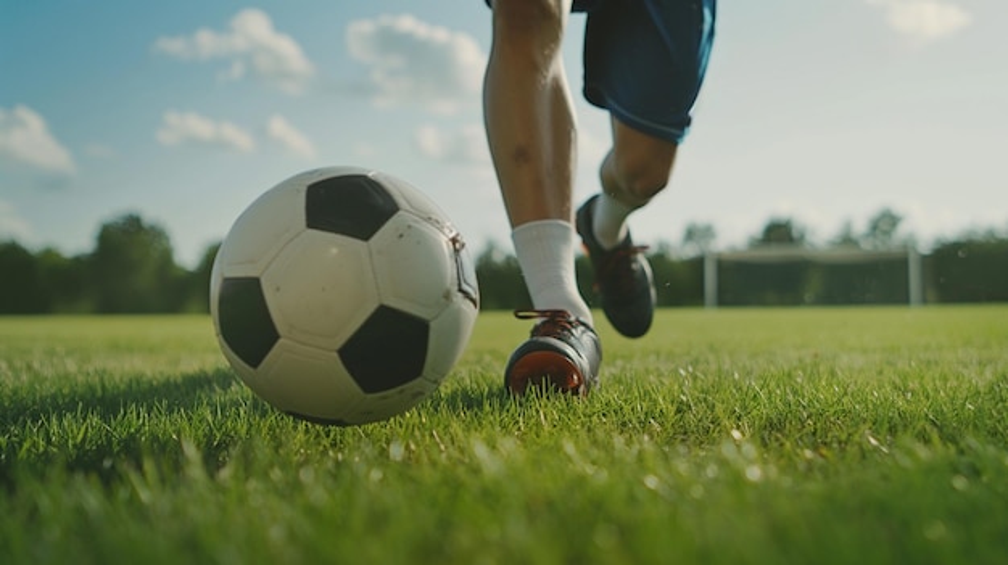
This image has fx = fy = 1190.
viewer distance to the white sock at pixel (549, 266): 49.7 inches
viewer distance to the soccer ball at pixel (342, 296): 39.2 inches
viewer distance to the spot at (387, 361): 39.7 inches
viewer distance to the spot at (540, 375): 43.9 inches
viewer distance to the spot at (340, 345): 39.2 inches
viewer distance to the spot at (326, 242): 39.5 inches
